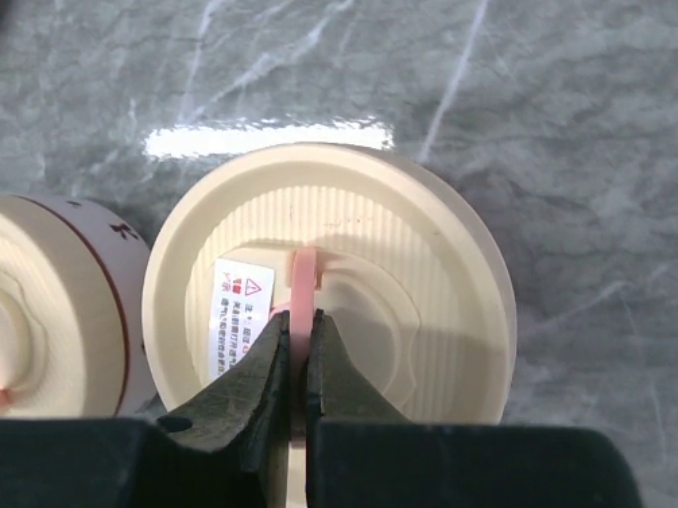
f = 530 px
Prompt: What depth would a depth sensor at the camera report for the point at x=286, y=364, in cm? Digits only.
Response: 10.7

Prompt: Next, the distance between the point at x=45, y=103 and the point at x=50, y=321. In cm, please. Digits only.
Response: 11.7

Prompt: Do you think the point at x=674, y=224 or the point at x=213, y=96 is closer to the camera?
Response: point at x=674, y=224

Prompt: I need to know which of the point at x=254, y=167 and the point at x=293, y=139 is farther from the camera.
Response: point at x=293, y=139

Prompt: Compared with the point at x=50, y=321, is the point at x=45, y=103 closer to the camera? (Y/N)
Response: N

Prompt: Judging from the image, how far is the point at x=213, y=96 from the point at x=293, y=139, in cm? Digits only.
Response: 4.1

